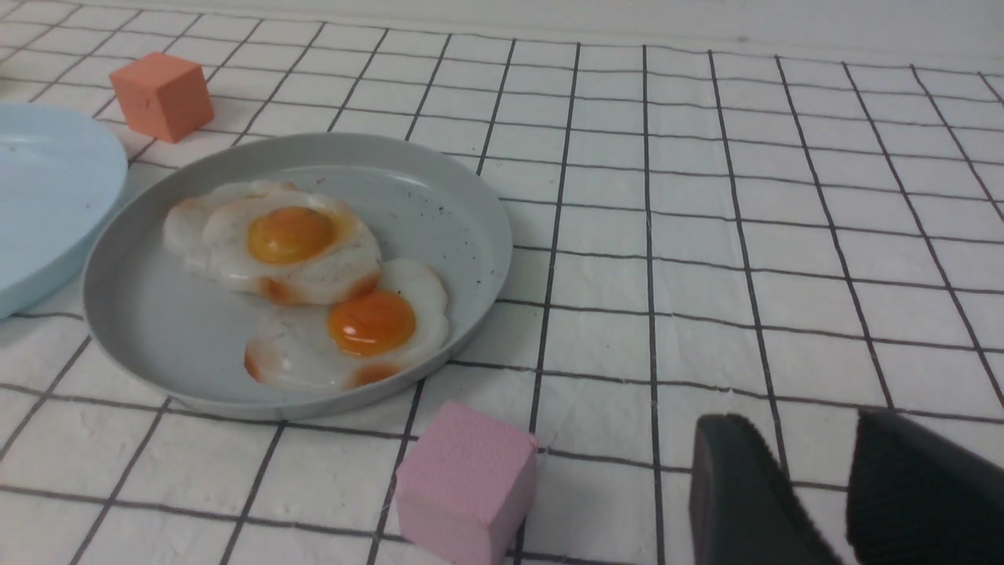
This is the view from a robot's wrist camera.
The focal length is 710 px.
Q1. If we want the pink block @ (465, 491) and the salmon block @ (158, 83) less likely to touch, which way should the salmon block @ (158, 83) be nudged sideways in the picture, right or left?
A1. left

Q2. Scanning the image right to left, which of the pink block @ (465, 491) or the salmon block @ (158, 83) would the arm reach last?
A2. the salmon block

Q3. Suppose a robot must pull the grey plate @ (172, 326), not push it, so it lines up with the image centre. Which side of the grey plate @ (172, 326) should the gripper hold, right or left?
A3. right

